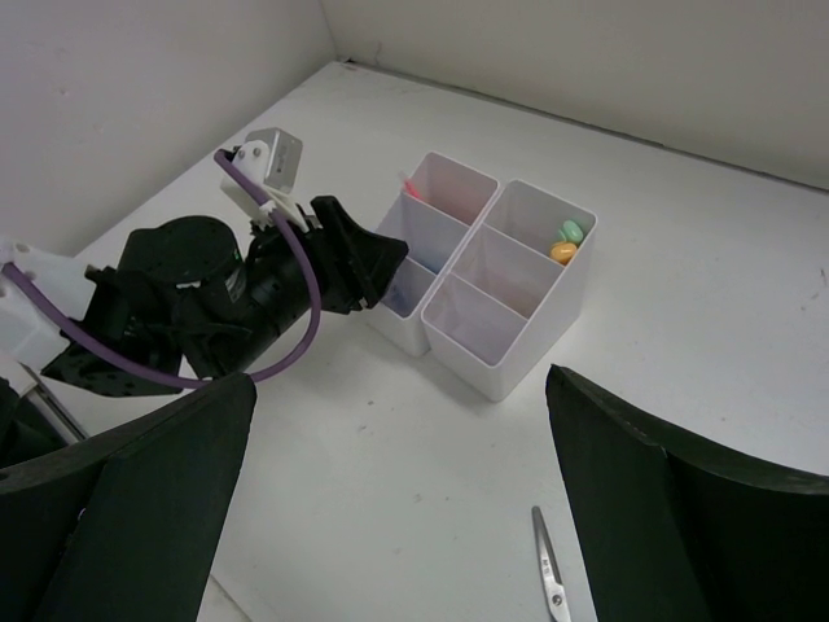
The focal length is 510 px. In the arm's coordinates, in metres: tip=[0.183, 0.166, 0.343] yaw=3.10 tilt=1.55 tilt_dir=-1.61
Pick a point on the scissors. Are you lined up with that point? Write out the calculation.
Scissors: pixel (551, 577)
Spot straight below the gripper: (481, 593)
Gap right in the picture ≈ 0.055 m
Gap up in the picture ≈ 0.008 m
Picture right, in the arm's axes = (cos(yaw), sin(yaw)) = (cos(3.10), sin(3.10)) = (-0.999, 0.042)
Picture up, in the arm's axes = (-sin(yaw), cos(yaw)) = (-0.042, -0.999)
Move = gap right × picture right + gap up × picture up = 0.055 × (-0.999, 0.042) + 0.008 × (-0.042, -0.999) = (-0.055, -0.006) m
Goal = tip + move = (0.183, 0.166) + (-0.055, -0.006) = (0.128, 0.160) m
Distance to move = √((-0.055)² + (-0.006)²) = 0.055 m
Lined up (within 0.02 m)? 0.055 ≥ 0.02, so no
